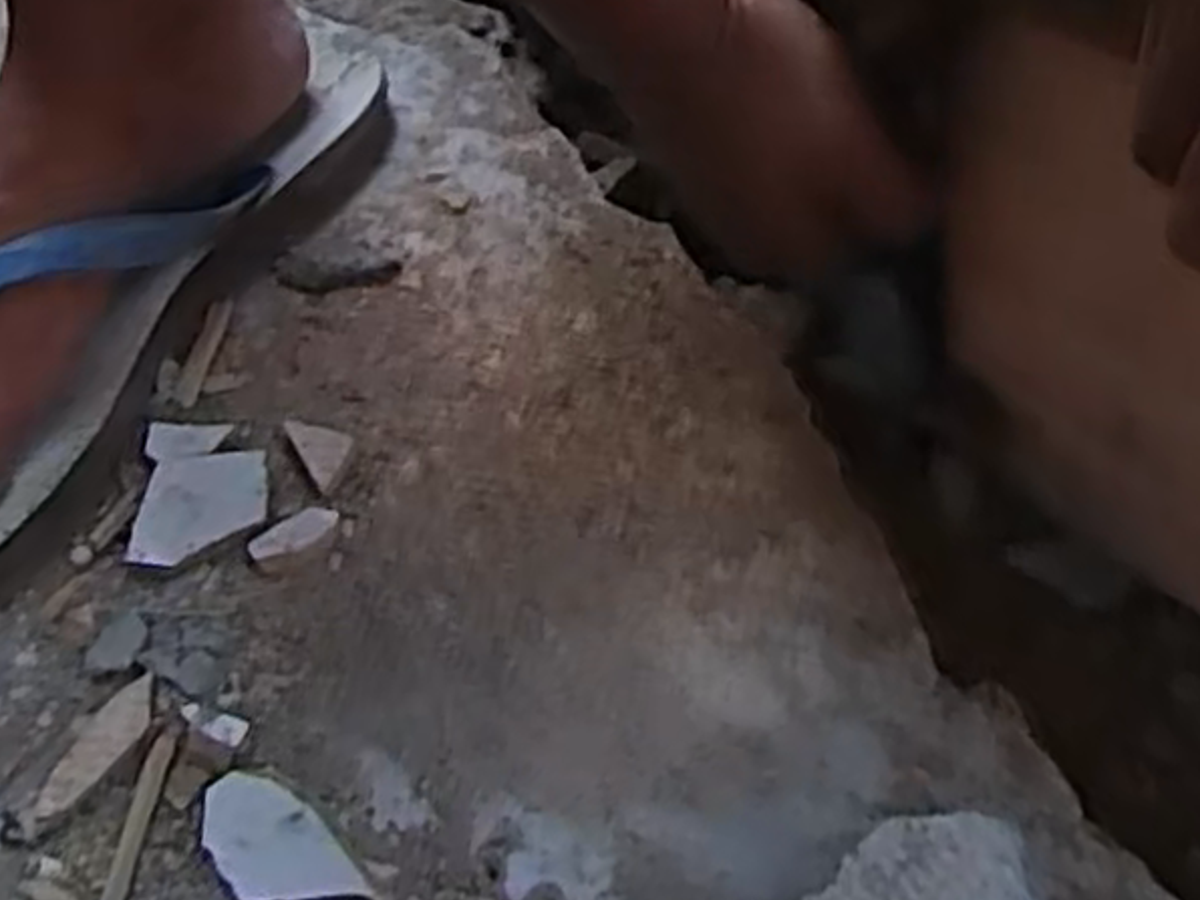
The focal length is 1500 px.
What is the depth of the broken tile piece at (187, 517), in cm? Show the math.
Edge pixels: (138, 511), (268, 511)
Physical size ≈ 3.9 cm
Apparent size = 268 - 138 = 130 px
Distance = focal length · physical size / apparent size = 1500 · 3.9 / 130 = 45.0 cm
